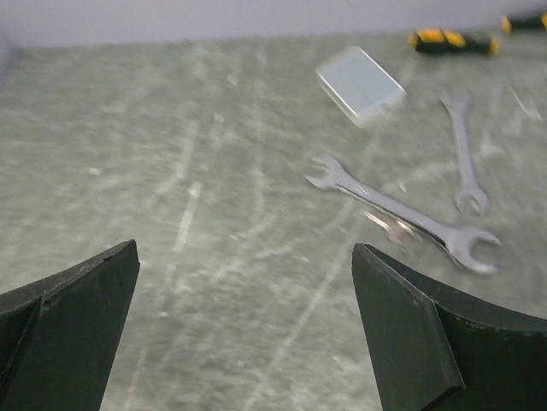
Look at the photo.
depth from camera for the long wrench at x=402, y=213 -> approximately 41.8 cm
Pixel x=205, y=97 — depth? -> approximately 56.8 cm
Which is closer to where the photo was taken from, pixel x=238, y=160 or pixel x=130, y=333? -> pixel x=130, y=333
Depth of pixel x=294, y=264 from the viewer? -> approximately 42.2 cm
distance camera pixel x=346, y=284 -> approximately 40.0 cm
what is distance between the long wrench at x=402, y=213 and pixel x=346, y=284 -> approximately 10.2 cm
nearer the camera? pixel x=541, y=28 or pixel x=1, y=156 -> pixel x=541, y=28
